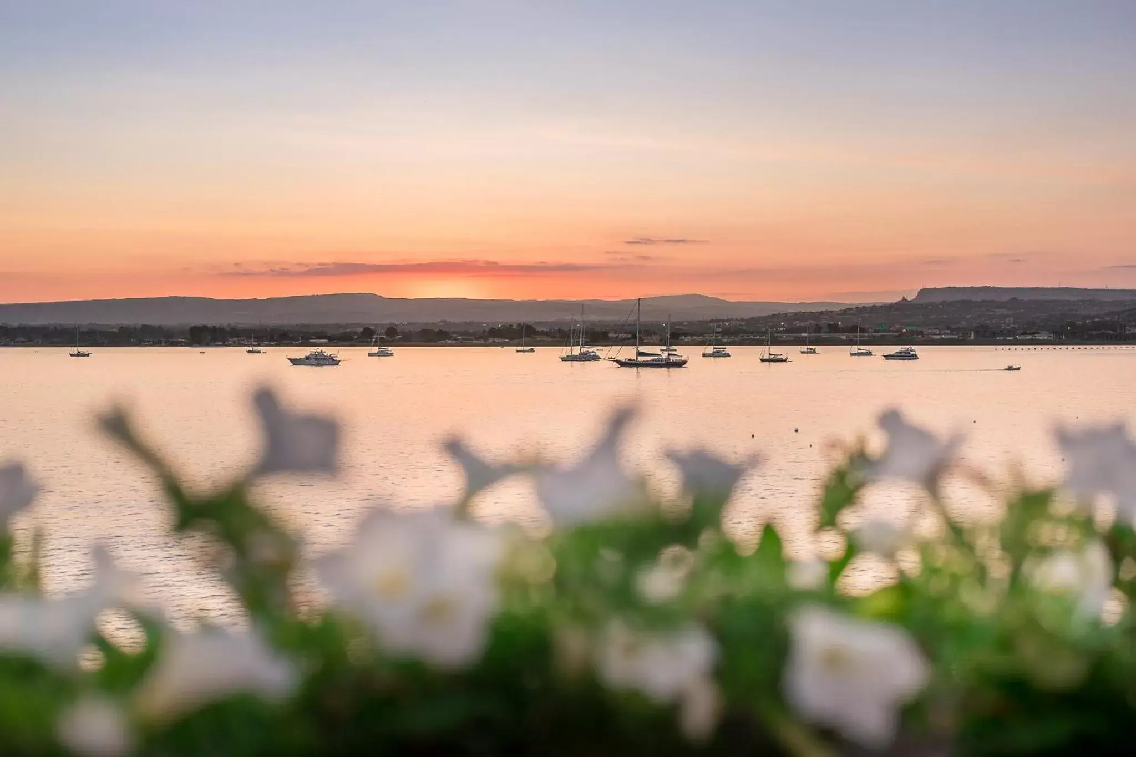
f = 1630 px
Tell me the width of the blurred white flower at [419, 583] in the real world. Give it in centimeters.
7.0

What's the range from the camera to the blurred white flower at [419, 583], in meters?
0.648

